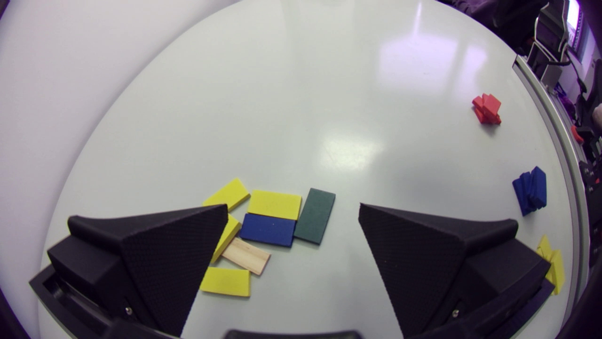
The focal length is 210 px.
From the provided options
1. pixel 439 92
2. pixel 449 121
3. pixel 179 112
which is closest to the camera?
pixel 449 121

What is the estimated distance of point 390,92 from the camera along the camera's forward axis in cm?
22.7

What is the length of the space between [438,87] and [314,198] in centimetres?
22.1

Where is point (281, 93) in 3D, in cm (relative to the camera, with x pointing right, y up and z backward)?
(-1.3, 7.3, -25.2)

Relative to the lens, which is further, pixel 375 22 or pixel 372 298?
pixel 375 22

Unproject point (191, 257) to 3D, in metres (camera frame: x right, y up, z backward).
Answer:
(-0.037, -0.038, -0.065)

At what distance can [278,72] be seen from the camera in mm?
281

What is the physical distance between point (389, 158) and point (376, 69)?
14.4 cm

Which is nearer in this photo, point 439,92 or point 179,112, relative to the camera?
point 439,92

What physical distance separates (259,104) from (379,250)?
208mm

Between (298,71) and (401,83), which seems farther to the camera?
(298,71)

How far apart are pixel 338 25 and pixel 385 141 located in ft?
0.957

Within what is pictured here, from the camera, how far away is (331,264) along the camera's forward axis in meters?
0.139

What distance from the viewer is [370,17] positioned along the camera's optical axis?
1.230ft

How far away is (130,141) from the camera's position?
261 millimetres

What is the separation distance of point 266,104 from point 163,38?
0.514 metres

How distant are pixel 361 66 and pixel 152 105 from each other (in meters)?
0.336

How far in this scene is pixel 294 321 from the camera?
118 millimetres

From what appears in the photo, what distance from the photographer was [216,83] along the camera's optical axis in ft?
0.966

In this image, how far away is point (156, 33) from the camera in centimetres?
45.6

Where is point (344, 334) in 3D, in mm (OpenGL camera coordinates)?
(37, -126, -106)

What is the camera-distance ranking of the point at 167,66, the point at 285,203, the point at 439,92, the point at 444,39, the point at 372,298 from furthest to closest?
the point at 167,66, the point at 444,39, the point at 439,92, the point at 285,203, the point at 372,298

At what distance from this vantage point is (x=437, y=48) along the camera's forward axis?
280 mm
